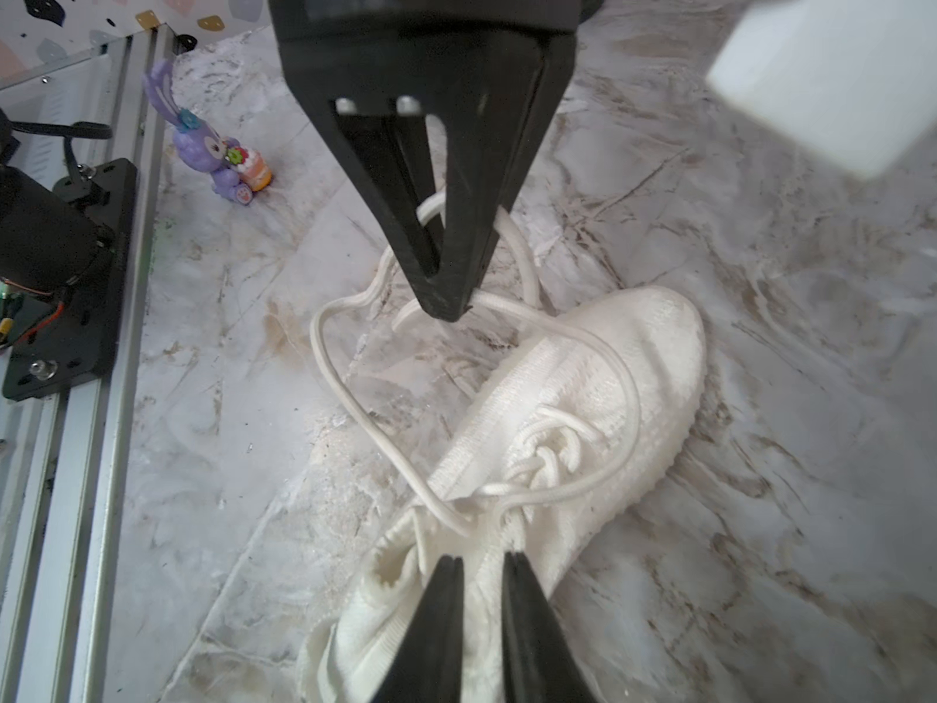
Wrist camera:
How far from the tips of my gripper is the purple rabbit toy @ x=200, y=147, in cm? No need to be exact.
33 centimetres.
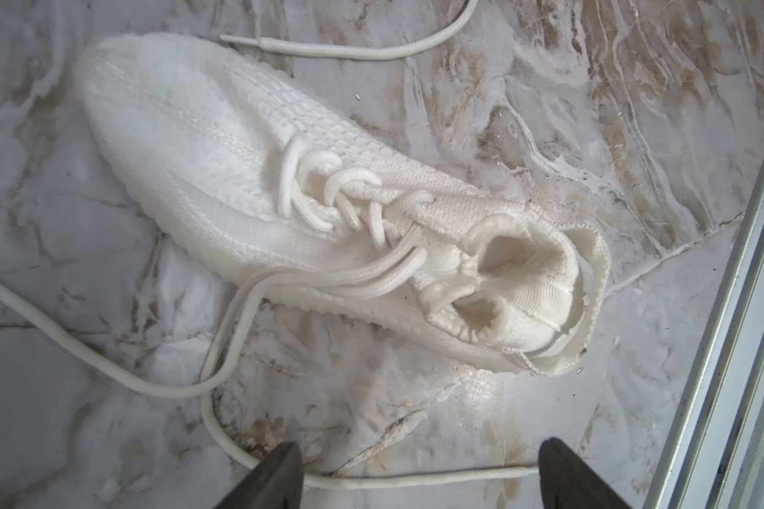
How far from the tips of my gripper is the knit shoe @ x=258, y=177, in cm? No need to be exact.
12 centimetres.
